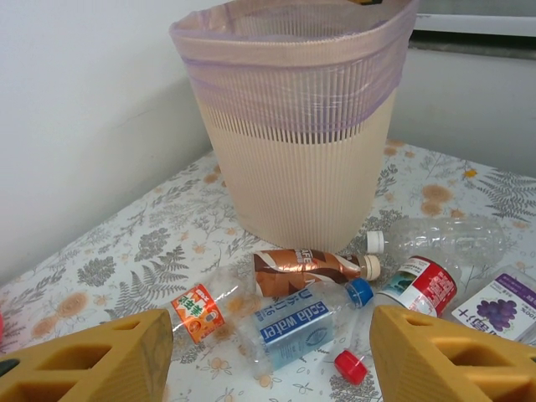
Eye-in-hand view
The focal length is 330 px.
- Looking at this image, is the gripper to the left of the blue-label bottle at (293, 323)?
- Yes
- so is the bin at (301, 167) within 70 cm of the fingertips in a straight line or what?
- Yes
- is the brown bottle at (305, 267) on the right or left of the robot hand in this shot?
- Right
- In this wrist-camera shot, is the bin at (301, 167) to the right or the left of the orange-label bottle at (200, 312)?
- Right
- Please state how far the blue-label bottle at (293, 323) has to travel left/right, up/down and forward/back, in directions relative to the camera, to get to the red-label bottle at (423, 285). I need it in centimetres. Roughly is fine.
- 14 cm right, then 4 cm up, then 0 cm forward
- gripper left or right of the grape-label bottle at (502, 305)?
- Left
